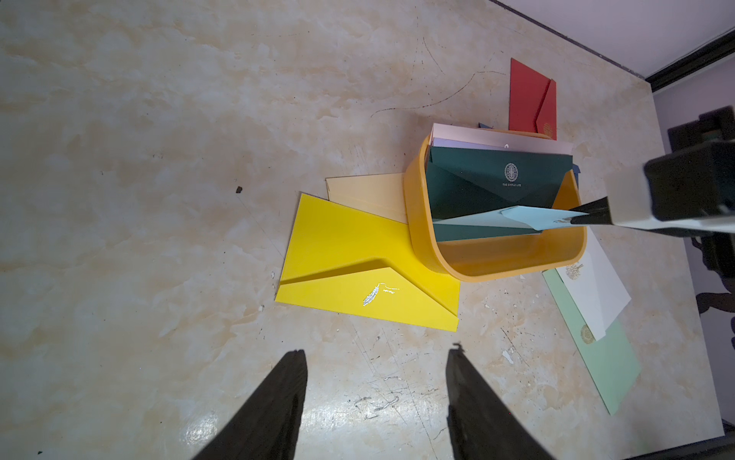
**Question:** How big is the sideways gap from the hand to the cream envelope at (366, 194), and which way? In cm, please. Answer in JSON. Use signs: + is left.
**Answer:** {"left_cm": 0.5}

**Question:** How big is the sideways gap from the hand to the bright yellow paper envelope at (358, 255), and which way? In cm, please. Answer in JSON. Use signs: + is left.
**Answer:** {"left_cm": 1.4}

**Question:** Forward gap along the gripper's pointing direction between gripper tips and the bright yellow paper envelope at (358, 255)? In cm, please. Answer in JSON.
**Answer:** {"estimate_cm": 18.9}

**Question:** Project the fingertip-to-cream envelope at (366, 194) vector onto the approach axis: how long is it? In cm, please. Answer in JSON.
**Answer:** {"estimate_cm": 23.6}

